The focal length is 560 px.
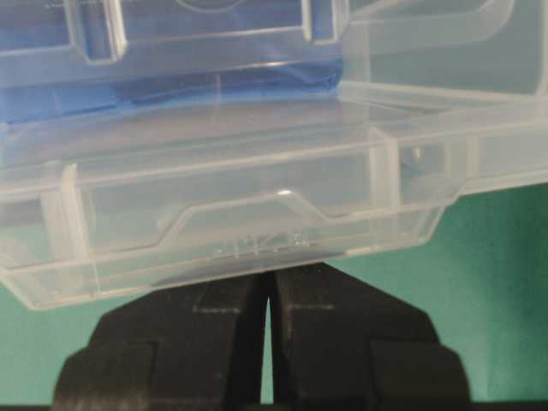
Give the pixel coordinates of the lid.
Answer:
[241,197]

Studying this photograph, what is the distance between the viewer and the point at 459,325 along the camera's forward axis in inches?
11.48

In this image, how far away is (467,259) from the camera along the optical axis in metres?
0.28
